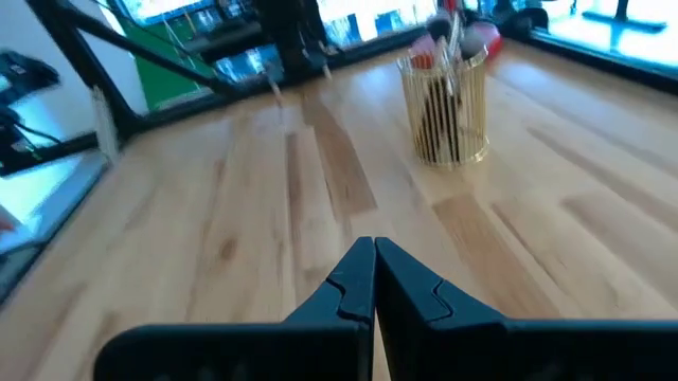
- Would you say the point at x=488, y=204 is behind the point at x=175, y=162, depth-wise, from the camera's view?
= no
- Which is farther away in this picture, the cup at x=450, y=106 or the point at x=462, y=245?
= cup at x=450, y=106
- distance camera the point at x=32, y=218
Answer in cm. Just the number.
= 47.1
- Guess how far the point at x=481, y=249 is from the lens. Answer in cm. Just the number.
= 25.7
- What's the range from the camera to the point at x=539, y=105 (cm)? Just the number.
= 39.5
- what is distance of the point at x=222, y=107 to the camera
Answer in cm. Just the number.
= 68.0
